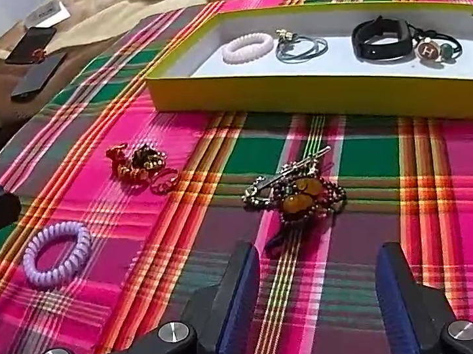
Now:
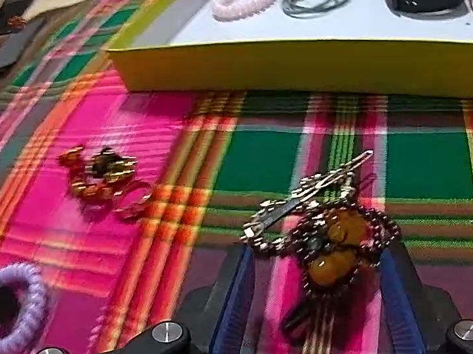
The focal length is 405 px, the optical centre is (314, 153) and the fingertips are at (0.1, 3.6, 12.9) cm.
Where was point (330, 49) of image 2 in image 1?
[309, 82]
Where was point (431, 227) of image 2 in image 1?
[367, 192]
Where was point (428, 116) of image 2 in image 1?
[374, 127]
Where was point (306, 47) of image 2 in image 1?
[292, 80]
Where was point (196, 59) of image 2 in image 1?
[211, 88]
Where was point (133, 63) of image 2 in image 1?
[163, 89]
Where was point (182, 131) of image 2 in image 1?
[201, 138]
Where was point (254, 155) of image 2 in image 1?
[252, 152]
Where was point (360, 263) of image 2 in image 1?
[316, 206]
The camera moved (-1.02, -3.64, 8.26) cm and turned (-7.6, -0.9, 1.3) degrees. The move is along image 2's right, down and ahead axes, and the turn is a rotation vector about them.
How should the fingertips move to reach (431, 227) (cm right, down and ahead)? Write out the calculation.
Match in image 1: (367, 192)
Lens distortion: small
Without the rotation = (367, 192) rotated by (7.6, 0.9, -1.3) degrees = (374, 137)
Disparity in y = 137 - 227 = -90 px
Pixels from centre = 137 - 153 = -16 px
Depth = (focal length * move down - pixels from centre * move ahead) / disparity = (405 * (-3.64) - (-16) * 8.26) / (-90) = (-1474.2 - (-132.16)) / (-90) = -1342.04 / (-90) = 14.9 cm
Right of the camera: about 4.5 cm
Down from the camera: about 2.8 cm
Offset = (right, down, depth) - fingertips = (4.5, 2.8, 14.9) - (0.1, 3.6, 12.9) = (4.4, -0.8, 2.0) cm
Between the fingers? no
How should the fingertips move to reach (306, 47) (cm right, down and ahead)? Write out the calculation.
Match in image 1: (292, 80)
Lens distortion: too large to triangulate
Depth by eye: about 18.7 cm
Right of the camera = (x - centre x) * depth / focal length = (306 - 314) * 18.7 / 405 = -0.4 cm
Down from the camera = (y - centre y) * depth / focal length = (47 - 153) * 18.7 / 405 = -4.9 cm
Offset = (right, down, depth) - fingertips = (-0.4, -4.9, 18.7) - (0.1, 3.6, 12.9) = (-0.5, -8.5, 5.8) cm
Between the fingers? no
